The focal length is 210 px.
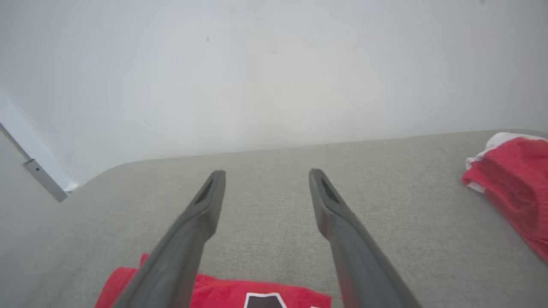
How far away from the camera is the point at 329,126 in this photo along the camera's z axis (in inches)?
21.43

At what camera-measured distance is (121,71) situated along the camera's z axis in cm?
57.9

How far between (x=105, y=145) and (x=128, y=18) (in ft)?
1.502

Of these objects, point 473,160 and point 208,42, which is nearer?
point 473,160

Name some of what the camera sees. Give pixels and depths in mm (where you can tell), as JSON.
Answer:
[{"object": "red cloth", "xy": [513, 180]}, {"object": "garment", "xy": [222, 293], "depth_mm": 181}]

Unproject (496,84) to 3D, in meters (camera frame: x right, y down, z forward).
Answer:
(0.459, -0.178, 0.411)

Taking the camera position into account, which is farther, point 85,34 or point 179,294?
point 85,34

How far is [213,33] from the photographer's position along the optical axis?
0.480m

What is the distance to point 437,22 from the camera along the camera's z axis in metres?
0.380

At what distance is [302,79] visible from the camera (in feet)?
1.621

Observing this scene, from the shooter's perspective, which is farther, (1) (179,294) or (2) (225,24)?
(2) (225,24)

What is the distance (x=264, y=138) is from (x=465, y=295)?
1.694ft

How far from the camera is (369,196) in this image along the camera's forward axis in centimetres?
27.1

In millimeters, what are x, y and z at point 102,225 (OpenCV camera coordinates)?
(-288, 93, 347)

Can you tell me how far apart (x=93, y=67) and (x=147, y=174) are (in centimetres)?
40.5

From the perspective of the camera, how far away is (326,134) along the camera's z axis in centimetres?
55.7

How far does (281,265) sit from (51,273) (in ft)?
1.116

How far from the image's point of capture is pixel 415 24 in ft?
1.283
